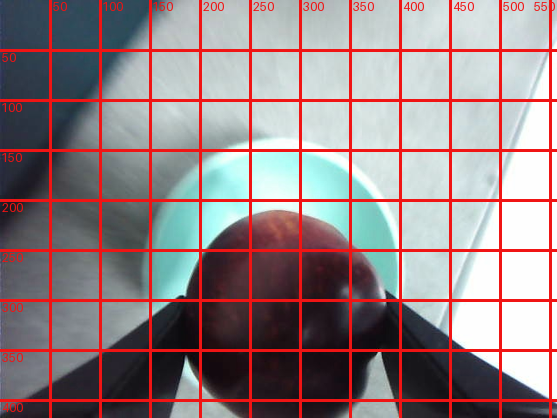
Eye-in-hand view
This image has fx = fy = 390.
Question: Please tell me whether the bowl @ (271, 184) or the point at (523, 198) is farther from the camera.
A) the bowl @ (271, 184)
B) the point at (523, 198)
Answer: B

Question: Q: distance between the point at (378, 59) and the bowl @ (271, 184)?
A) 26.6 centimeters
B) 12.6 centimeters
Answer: B

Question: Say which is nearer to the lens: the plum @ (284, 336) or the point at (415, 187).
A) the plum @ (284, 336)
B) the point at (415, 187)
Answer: A

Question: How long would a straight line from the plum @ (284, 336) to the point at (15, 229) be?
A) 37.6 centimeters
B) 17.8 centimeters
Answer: B

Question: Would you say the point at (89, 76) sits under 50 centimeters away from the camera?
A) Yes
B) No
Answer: A

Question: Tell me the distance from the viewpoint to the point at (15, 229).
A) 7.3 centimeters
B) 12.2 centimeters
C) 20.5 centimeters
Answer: C

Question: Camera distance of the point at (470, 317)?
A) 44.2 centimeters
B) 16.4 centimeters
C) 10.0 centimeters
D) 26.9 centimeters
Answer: D

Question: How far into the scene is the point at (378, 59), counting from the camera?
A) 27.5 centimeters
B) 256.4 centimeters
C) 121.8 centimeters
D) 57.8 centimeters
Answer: A

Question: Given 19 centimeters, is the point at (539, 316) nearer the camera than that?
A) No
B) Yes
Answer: A

